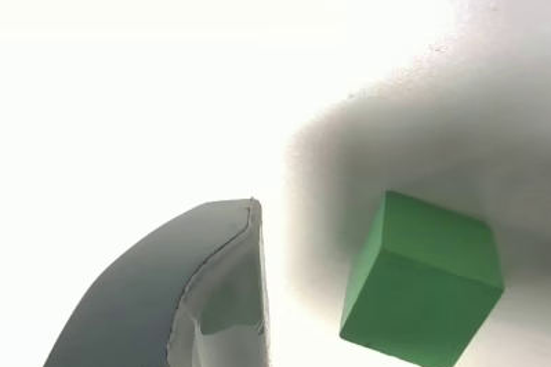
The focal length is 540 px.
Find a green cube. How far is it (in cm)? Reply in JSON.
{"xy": [423, 280], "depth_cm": 16.7}
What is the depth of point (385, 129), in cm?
18.3
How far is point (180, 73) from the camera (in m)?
0.189
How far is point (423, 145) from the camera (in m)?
0.183
